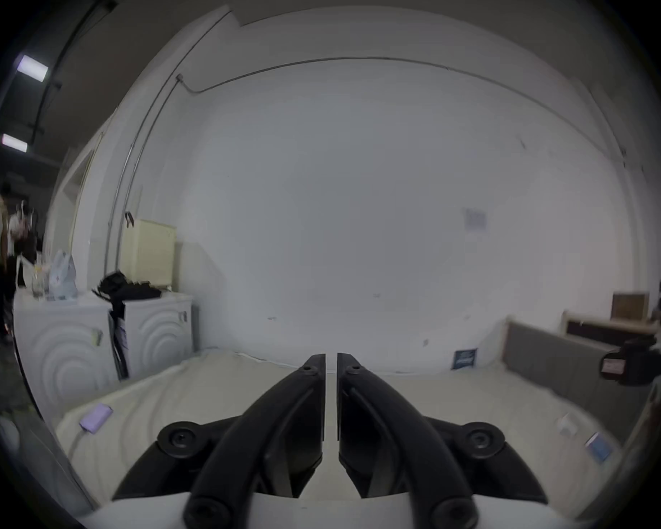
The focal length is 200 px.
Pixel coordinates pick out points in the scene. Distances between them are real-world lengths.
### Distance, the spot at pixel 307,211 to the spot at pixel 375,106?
The estimated distance from the spot at pixel 375,106 to the spot at pixel 307,211 is 1.05 m.

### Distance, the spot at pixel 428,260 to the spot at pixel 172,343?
The estimated distance from the spot at pixel 172,343 to the spot at pixel 428,260 is 1.71 m.

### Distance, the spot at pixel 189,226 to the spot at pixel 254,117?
The estimated distance from the spot at pixel 254,117 to the spot at pixel 189,226 is 1.15 m.

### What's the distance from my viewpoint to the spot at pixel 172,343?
The z-distance from the camera to the spot at pixel 172,343 is 1.01 m.

